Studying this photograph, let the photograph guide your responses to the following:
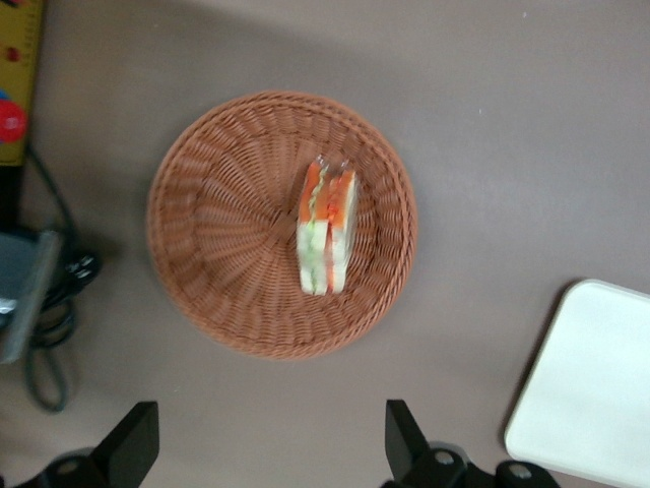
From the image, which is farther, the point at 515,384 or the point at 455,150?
the point at 515,384

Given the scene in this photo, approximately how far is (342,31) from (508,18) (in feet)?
0.612

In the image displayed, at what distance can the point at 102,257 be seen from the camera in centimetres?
47.8

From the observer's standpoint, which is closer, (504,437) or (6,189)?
(6,189)

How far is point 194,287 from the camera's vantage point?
45.8 centimetres

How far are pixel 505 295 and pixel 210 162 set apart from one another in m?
0.395

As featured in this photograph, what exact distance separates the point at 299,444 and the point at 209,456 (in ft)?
0.406

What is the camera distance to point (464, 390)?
0.526 meters

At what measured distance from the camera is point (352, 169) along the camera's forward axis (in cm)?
44.9

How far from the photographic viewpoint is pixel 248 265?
0.472 m

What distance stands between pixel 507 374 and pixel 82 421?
570mm

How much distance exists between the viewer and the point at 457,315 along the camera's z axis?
0.505 m

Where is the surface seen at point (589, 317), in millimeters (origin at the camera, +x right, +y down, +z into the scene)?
(339, 89, 507)

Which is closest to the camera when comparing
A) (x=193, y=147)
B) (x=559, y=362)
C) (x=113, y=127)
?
(x=193, y=147)

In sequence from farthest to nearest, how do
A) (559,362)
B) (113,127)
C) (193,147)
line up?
(559,362) → (113,127) → (193,147)

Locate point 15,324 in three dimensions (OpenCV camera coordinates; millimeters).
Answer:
(-323, 78, 406)

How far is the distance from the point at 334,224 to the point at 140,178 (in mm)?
259

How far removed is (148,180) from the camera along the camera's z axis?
1.516ft

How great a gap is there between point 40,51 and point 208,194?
9.37 inches

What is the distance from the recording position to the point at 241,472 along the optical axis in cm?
54.2

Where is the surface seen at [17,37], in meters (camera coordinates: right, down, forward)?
(-0.305, -0.209, 0.389)

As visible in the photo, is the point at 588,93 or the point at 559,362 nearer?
the point at 588,93

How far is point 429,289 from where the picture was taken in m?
0.498
